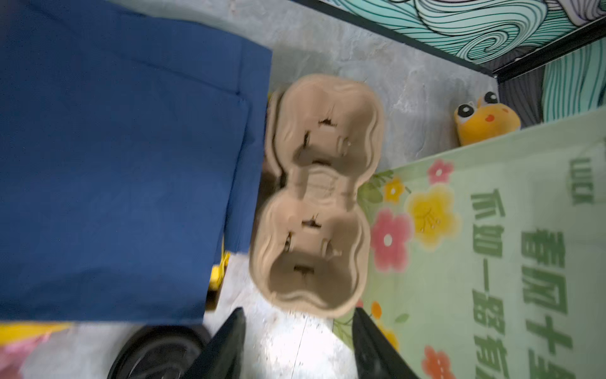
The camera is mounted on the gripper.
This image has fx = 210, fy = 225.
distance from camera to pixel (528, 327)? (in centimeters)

12.7cm

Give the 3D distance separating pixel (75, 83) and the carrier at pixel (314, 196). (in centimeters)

20.6cm

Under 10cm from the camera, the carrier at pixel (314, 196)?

No

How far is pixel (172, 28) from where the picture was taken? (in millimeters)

183mm

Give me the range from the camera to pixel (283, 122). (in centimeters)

21.0cm

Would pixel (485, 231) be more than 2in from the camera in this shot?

Yes

